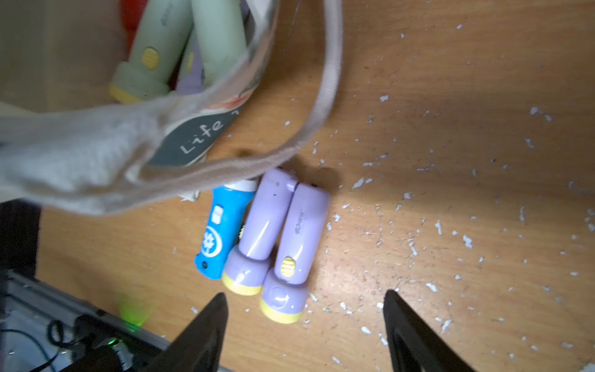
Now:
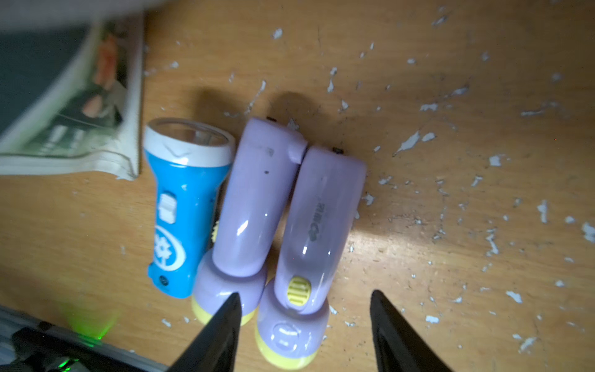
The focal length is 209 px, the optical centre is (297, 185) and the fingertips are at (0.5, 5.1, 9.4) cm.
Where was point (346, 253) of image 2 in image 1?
[323, 254]
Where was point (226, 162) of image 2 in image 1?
[253, 190]
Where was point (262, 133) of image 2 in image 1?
[274, 174]
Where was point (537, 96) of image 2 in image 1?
[423, 160]
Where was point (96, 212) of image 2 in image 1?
[162, 223]
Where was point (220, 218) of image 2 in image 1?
[246, 223]
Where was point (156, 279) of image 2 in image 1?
[199, 264]
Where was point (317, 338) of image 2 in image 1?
[300, 302]
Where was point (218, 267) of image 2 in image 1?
[242, 252]
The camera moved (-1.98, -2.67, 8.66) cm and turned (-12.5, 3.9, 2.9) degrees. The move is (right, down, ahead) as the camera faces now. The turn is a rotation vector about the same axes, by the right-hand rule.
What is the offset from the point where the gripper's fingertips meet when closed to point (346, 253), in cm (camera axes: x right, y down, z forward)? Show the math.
In image 1: (323, 254)
Lens distortion: small
With the camera's turn undone = (323, 254) rotated by (12.5, -3.9, -2.9) degrees = (310, 205)
Disparity in y = 205 − 253 = -48 px
Pixels from centre = 205 − 185 = 20 px
Depth = (focal length × move down − pixels from centre × move ahead) / disparity = (209 × (-2.67) − 20 × 8.66) / (-48) = (-558.03 − 173.2) / (-48) = -731.23 / (-48) = 15.2 cm
Right of the camera ≈ 3.5 cm
Down from the camera ≈ 4.6 cm
Offset = (right, down, depth) − fingertips = (3.5, 4.6, 15.2) − (0.5, 5.1, 9.4) = (3.0, -0.5, 5.8) cm
If I closed now, would that point be between the fingertips? no
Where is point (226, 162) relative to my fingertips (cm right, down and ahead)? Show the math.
In image 1: (253, 190)
Lens distortion: small, but non-square pixels can throw off triangulation
Depth ≈ 12.2 cm
Right of the camera ≈ -4.2 cm
Down from the camera ≈ -1.2 cm
Offset = (right, down, depth) − fingertips = (-4.2, -1.2, 12.2) − (0.5, 5.1, 9.4) = (-4.7, -6.3, 2.8) cm
If I closed now, would that point be between the fingertips? no
